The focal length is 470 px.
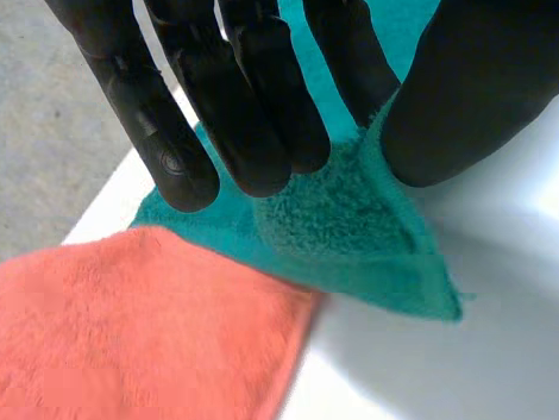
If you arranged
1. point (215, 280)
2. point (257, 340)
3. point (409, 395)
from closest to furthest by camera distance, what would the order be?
1. point (409, 395)
2. point (257, 340)
3. point (215, 280)

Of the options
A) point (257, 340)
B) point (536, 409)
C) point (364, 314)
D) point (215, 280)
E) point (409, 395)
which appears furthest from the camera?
point (215, 280)

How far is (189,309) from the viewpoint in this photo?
29.5 cm

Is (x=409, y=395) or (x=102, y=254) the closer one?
(x=409, y=395)

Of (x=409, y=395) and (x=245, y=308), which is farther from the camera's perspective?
(x=245, y=308)

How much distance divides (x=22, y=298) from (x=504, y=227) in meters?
0.274

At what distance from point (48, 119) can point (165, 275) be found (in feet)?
1.289

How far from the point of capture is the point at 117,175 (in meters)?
0.641

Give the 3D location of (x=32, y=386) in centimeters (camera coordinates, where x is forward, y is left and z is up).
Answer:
(24.0, 12.2, -8.7)

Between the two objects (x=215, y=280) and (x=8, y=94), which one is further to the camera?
(x=8, y=94)

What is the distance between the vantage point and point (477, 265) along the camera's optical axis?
0.181 meters

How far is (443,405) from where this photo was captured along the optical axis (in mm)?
159

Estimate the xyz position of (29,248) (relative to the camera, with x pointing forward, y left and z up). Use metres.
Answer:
(0.638, 0.330, -0.050)

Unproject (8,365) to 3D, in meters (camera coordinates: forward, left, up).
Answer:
(0.248, 0.138, -0.080)

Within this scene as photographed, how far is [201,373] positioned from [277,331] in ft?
0.173

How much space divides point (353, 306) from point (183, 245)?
173mm

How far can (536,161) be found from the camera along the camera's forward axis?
189 millimetres

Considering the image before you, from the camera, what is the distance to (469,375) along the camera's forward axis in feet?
0.519

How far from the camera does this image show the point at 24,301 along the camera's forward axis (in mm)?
290

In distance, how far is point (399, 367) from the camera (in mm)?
179

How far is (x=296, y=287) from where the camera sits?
0.244m

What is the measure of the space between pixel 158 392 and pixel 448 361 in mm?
157

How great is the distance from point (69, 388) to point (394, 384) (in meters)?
0.165
